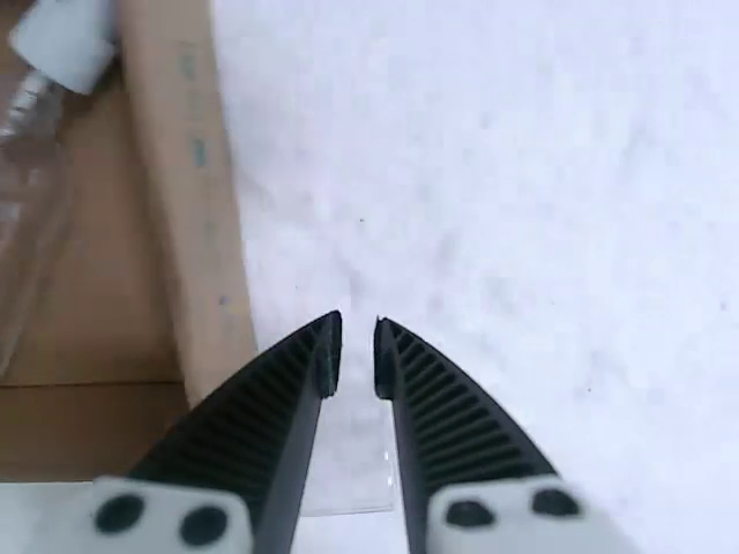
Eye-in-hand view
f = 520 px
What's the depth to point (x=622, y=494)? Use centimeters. 21.7
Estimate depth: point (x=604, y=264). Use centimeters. 18.5
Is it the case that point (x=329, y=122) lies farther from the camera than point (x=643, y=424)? nope
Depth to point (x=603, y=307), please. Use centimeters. 19.1
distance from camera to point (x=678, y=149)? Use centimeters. 17.1
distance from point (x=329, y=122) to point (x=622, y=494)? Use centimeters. 18.9
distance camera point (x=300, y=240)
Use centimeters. 19.0
